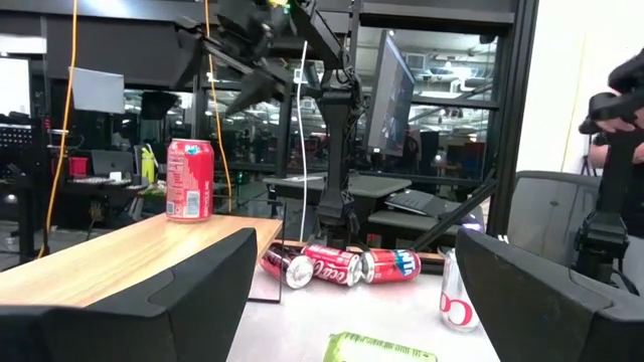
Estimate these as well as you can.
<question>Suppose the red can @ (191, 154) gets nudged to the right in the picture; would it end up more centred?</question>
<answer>yes</answer>
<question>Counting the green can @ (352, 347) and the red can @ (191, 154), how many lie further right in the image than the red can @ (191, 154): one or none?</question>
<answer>one</answer>
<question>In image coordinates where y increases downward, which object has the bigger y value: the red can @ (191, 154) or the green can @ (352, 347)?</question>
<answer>the green can</answer>
